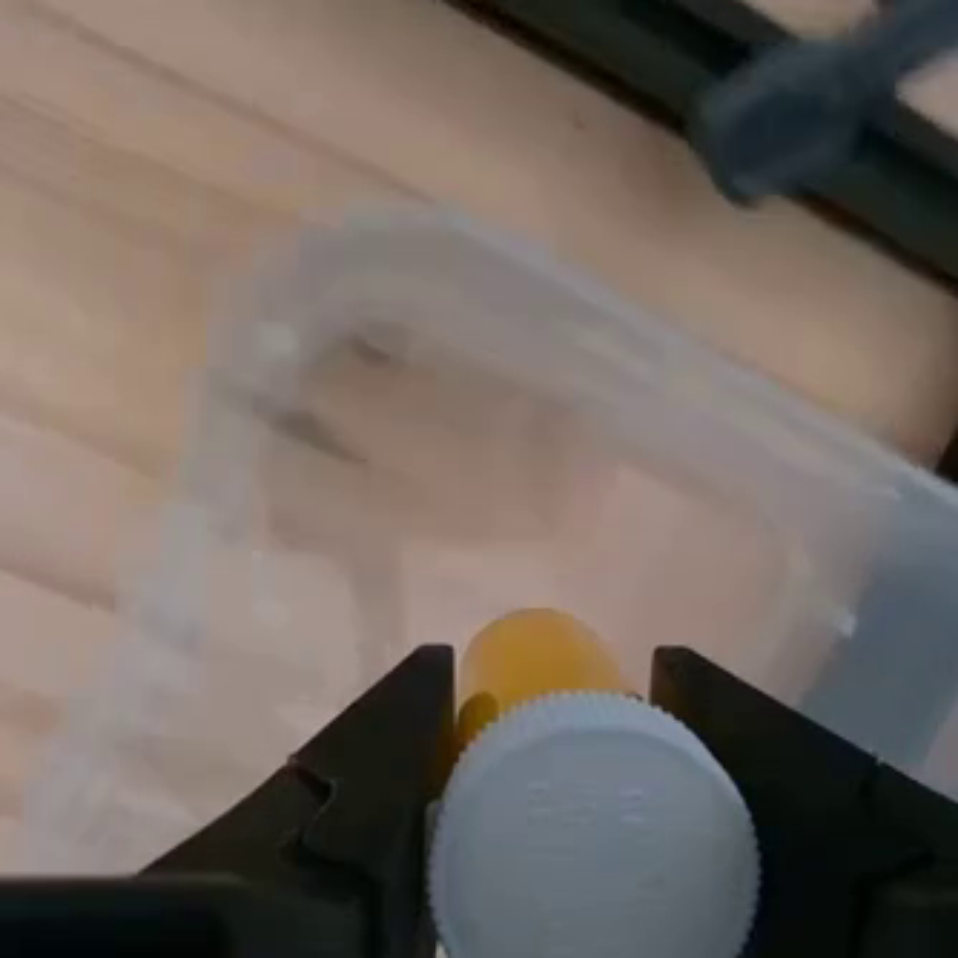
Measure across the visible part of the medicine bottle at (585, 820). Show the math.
True size ≈ 2.5 cm
Edge pixels: (431, 820), (752, 820)
Apparent size = 752 − 431 = 321 px
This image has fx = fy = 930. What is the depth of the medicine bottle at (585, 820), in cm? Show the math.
Distance = focal length × true size / apparent size = 930 × 2.5 / 321 = 7.2 cm
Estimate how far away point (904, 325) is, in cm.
20.2
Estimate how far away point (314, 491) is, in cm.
19.0
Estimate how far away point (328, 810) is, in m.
0.066
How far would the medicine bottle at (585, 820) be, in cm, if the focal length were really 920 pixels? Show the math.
Distance = focal length × true size / apparent size = 920 × 2.5 / 321 = 7.2 cm
